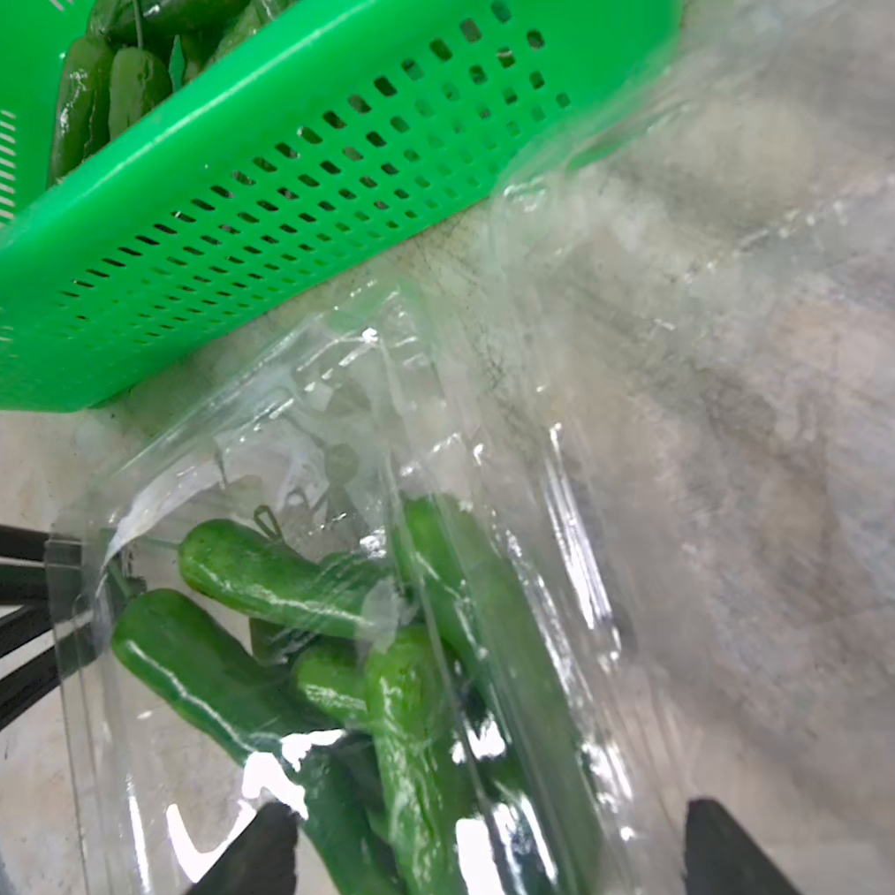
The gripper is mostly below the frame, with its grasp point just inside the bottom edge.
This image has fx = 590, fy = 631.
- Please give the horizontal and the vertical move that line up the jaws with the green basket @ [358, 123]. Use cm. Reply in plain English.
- 3.3 centimetres to the left and 10.1 centimetres up in the gripper's own frame.
